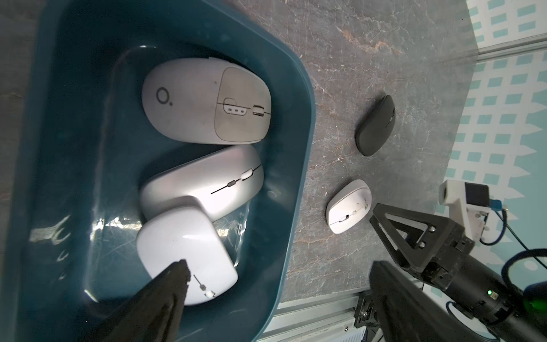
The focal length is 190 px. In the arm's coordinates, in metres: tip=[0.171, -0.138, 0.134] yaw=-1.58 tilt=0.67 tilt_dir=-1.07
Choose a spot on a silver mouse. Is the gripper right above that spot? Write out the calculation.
Silver mouse: at (204, 183)
Where the gripper would land: (216, 211)
Gap right in the picture: about -0.009 m
Gap up in the picture: about 0.026 m
Picture right, in the arm's axes = (cos(yaw), sin(yaw)) = (cos(-1.58), sin(-1.58)) = (-0.009, -1.000)
Picture up, in the arm's axes = (-sin(yaw), cos(yaw)) = (1.000, -0.009)
Move = gap right * picture right + gap up * picture up = -0.009 * (-0.009, -1.000) + 0.026 * (1.000, -0.009) = (0.026, 0.009) m
New position = tip + move = (0.171, -0.138) + (0.026, 0.009) = (0.197, -0.129) m
Length of the move = sqrt(0.026^2 + 0.009^2) = 0.028 m
Lined up (within 0.02 m)? 0.028 >= 0.02, so no
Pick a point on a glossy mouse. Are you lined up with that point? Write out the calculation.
Glossy mouse: at (183, 245)
Where the gripper would land: (216, 211)
Gap right in the picture: about -0.029 m
Gap up in the picture: about -0.020 m
Picture right, in the arm's axes = (cos(yaw), sin(yaw)) = (cos(-1.58), sin(-1.58)) = (-0.009, -1.000)
Picture up, in the arm's axes = (-sin(yaw), cos(yaw)) = (1.000, -0.009)
Move = gap right * picture right + gap up * picture up = -0.029 * (-0.009, -1.000) + (-0.020) * (1.000, -0.009) = (-0.020, 0.029) m
New position = tip + move = (0.171, -0.138) + (-0.020, 0.029) = (0.151, -0.109) m
Length of the move = sqrt((-0.020)^2 + 0.029^2) = 0.035 m
Lined up (within 0.02 m)? 0.035 >= 0.02, so no
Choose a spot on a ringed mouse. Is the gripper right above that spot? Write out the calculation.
Ringed mouse: at (204, 100)
Where the gripper would land: (216, 211)
Gap right in the picture: about -0.009 m
Gap up in the picture: about 0.088 m
Picture right, in the arm's axes = (cos(yaw), sin(yaw)) = (cos(-1.58), sin(-1.58)) = (-0.009, -1.000)
Picture up, in the arm's axes = (-sin(yaw), cos(yaw)) = (1.000, -0.009)
Move = gap right * picture right + gap up * picture up = -0.009 * (-0.009, -1.000) + 0.088 * (1.000, -0.009) = (0.088, 0.008) m
New position = tip + move = (0.171, -0.138) + (0.088, 0.008) = (0.259, -0.130) m
Length of the move = sqrt(0.088^2 + 0.008^2) = 0.088 m
Lined up (within 0.02 m)? 0.088 >= 0.02, so no
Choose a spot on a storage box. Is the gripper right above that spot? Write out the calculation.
Storage box: at (298, 166)
Where the gripper would land: (216, 211)
Gap right in the picture: about 0.068 m
Gap up in the picture: about 0.037 m
Picture right, in the arm's axes = (cos(yaw), sin(yaw)) = (cos(-1.58), sin(-1.58)) = (-0.009, -1.000)
Picture up, in the arm's axes = (-sin(yaw), cos(yaw)) = (1.000, -0.009)
Move = gap right * picture right + gap up * picture up = 0.068 * (-0.009, -1.000) + 0.037 * (1.000, -0.009) = (0.036, -0.068) m
New position = tip + move = (0.171, -0.138) + (0.036, -0.068) = (0.207, -0.206) m
Length of the move = sqrt(0.036^2 + (-0.068)^2) = 0.077 m
Lined up (within 0.02 m)? 0.077 >= 0.02, so no
